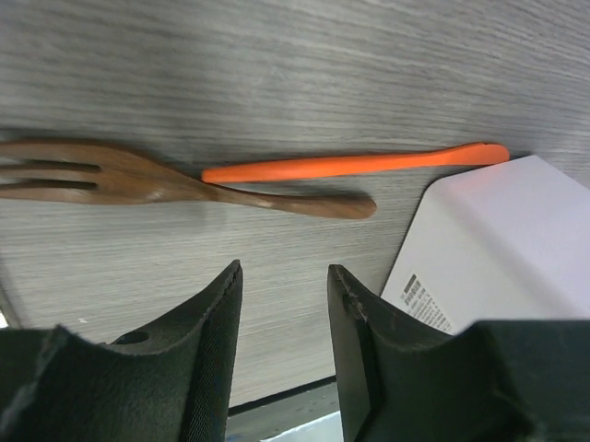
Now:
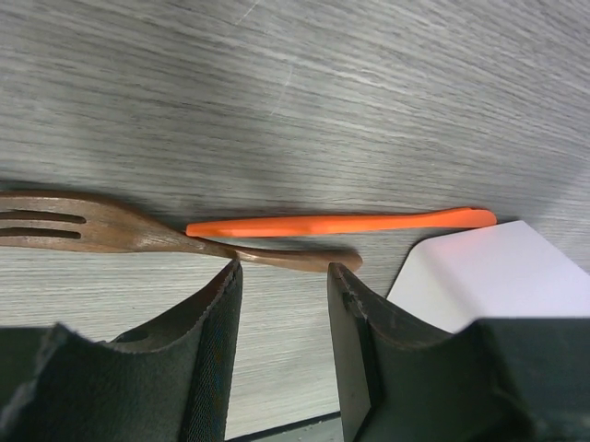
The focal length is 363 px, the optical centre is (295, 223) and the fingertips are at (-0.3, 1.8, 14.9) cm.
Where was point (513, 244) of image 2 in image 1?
[530, 182]
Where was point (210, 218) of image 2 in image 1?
[225, 163]
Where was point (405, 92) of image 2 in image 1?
[414, 13]
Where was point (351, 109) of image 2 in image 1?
[360, 34]
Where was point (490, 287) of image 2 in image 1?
[511, 229]
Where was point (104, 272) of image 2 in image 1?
[125, 226]
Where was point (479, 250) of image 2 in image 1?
[495, 185]
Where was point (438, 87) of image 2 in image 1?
[448, 5]
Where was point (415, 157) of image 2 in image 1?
[426, 87]
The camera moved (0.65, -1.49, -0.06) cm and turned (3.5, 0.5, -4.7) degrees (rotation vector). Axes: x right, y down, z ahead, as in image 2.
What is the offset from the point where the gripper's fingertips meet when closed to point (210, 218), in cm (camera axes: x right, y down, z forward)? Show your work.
Same point in image 1: (225, 163)
Lens distortion: small
Without the rotation = (225, 163) rotated by (-3.5, -0.5, 4.7) degrees = (227, 180)
Disparity in y = 180 - 218 = -38 px
Pixels from centre = 180 - 223 = -43 px
Depth = (focal length * move down - pixels from centre * move ahead) / disparity = (363 * (-1.49) - (-43) * (-0.06)) / (-38) = (-540.87 - 2.58) / (-38) = -543.45 / (-38) = 14.3 cm
Right of the camera = (x - centre x) * depth / focal length = (210 - 295) * 14.3 / 363 = -3.3 cm
Down from the camera = (y - centre y) * depth / focal length = (218 - 223) * 14.3 / 363 = -0.2 cm
Offset = (right, down, depth) - fingertips = (-3.3, -0.2, 14.3) - (-0.3, 1.8, 14.9) = (-3.0, -2.0, -0.6) cm
Between the fingers? maybe
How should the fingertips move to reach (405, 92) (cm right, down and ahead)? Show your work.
Same point in image 1: (414, 13)
Lens distortion: small
Without the rotation = (414, 13) rotated by (-3.5, -0.5, 4.7) degrees = (422, 52)
Disparity in y = 52 - 92 = -40 px
Pixels from centre = 52 - 223 = -171 px
Depth = (focal length * move down - pixels from centre * move ahead) / disparity = (363 * (-1.49) - (-171) * (-0.06)) / (-40) = (-540.87 - 10.26) / (-40) = -551.13 / (-40) = 13.8 cm
Right of the camera = (x - centre x) * depth / focal length = (405 - 295) * 13.8 / 363 = 4.2 cm
Down from the camera = (y - centre y) * depth / focal length = (92 - 223) * 13.8 / 363 = -5.0 cm
Offset = (right, down, depth) - fingertips = (4.2, -5.0, 13.8) - (-0.3, 1.8, 14.9) = (4.5, -6.8, -1.1) cm
Between the fingers? no
